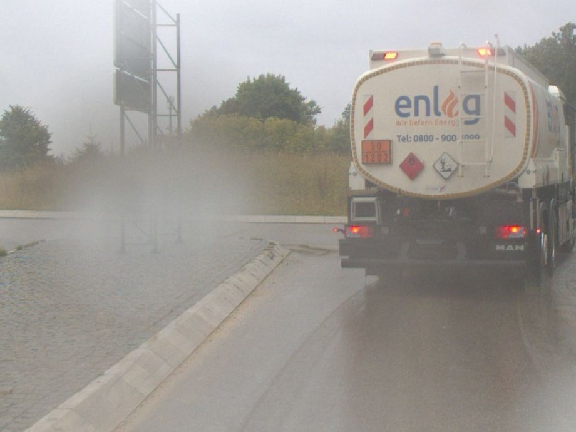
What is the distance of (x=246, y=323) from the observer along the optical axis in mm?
10254

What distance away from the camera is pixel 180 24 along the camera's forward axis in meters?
18.0

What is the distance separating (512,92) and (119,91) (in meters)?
6.40

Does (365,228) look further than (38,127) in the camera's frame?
No

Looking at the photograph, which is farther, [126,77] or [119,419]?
[126,77]

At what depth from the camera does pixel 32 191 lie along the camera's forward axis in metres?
34.0

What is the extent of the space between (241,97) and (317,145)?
1114 mm

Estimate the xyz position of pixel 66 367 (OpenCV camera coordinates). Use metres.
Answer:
(-1.54, 1.00, 7.30)

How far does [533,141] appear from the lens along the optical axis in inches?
483

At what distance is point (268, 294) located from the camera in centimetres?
1275

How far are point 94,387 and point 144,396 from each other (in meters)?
0.37

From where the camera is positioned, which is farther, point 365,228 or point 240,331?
point 365,228

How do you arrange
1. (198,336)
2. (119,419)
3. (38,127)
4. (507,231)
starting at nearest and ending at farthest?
1. (119,419)
2. (198,336)
3. (507,231)
4. (38,127)

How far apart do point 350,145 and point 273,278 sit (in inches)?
75.4

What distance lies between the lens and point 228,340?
9353 millimetres

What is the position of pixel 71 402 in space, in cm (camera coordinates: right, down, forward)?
(-128, 106, 626)

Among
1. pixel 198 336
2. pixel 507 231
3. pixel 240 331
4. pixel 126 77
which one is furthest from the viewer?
pixel 126 77

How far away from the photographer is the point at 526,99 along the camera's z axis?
39.9ft

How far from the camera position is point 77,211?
28.8m

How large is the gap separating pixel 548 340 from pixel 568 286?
0.68 m

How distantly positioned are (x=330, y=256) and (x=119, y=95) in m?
4.90

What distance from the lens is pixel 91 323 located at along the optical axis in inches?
365

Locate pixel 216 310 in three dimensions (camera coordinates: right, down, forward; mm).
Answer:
(-729, 920, 10596)
